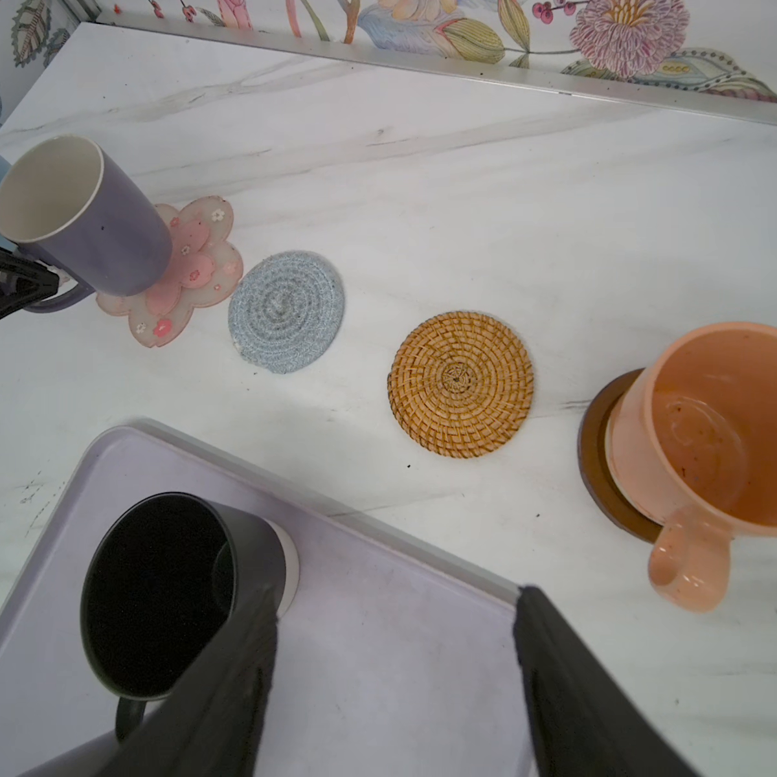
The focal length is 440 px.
Is the x-value of the purple-grey cup larger than that of the peach mug in the image? No.
Poking the dark brown coaster at <592, 438> so it moves toward the image's vertical centre line: left or right side? Right.
Taking rightward in the camera view as positive, is the sideways position of the peach mug minus that of the gripper positive or negative? Positive.
Suppose the pink flower coaster at <203, 273> gets nudged to the left in the picture; would it end up more centred? No.
